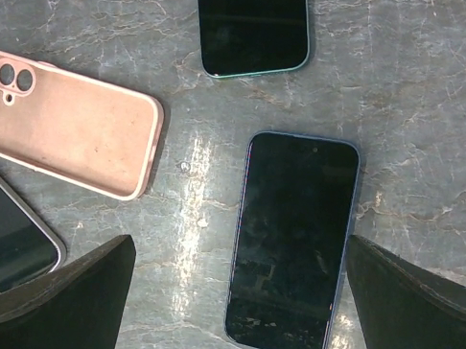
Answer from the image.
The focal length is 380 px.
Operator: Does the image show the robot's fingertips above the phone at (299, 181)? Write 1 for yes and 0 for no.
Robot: 0.
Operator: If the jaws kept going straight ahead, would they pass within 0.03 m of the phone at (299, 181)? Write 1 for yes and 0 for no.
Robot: 0
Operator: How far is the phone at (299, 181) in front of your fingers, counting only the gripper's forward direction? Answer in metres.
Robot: Approximately 0.078 m.
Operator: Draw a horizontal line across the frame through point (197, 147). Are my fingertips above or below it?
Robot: Below.
